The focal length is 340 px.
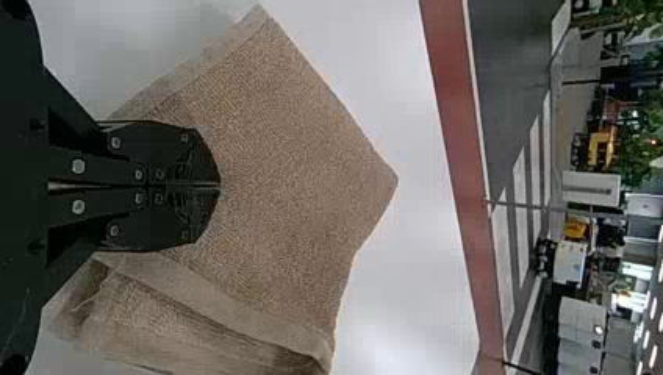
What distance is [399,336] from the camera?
45.5 centimetres

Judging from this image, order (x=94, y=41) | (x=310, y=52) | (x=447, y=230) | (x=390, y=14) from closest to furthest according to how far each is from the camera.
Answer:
(x=94, y=41) < (x=310, y=52) < (x=390, y=14) < (x=447, y=230)

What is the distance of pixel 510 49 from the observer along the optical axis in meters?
3.71

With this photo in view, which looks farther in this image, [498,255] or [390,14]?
[498,255]

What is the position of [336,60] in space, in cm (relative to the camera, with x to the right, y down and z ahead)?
(0.5, -11.5, 30.8)

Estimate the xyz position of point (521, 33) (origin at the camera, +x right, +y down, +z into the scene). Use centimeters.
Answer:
(227.0, -182.8, 401.3)

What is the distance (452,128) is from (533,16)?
312.1 centimetres

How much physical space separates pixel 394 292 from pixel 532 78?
527.1 centimetres

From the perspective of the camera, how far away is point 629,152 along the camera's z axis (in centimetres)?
836.3

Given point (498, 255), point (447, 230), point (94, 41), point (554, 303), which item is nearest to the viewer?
point (94, 41)

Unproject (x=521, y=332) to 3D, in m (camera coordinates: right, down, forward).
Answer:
(3.152, 2.428, 5.574)

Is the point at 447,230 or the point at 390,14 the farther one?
the point at 447,230

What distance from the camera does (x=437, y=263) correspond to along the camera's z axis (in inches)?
20.63

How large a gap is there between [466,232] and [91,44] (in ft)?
10.59

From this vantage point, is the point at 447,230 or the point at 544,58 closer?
the point at 447,230

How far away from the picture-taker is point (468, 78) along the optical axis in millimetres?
2795

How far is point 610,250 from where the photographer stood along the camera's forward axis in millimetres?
8949

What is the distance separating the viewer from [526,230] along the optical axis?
5.16m

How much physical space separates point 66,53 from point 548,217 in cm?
784.2

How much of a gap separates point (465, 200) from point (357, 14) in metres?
2.90

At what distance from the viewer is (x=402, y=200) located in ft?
1.39

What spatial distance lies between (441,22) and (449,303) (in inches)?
88.26

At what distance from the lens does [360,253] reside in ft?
1.20
